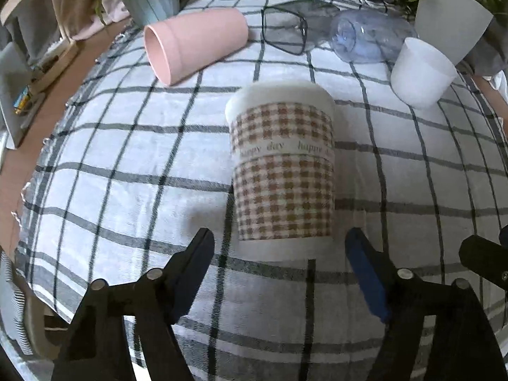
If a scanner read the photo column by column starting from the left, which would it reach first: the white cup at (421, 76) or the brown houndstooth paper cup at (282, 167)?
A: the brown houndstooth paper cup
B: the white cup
A
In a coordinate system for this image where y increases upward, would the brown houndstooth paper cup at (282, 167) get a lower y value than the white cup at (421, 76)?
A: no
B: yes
B
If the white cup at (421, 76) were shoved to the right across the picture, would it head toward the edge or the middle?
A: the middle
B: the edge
B
